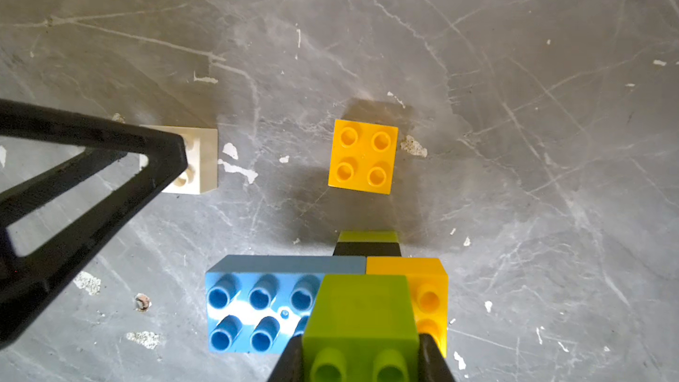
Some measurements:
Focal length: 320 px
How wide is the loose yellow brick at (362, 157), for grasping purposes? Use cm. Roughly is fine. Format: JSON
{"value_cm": 3}
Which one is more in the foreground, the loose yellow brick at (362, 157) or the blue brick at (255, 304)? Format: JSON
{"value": "blue brick"}
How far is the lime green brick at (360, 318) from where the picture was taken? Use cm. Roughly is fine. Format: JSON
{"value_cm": 8}
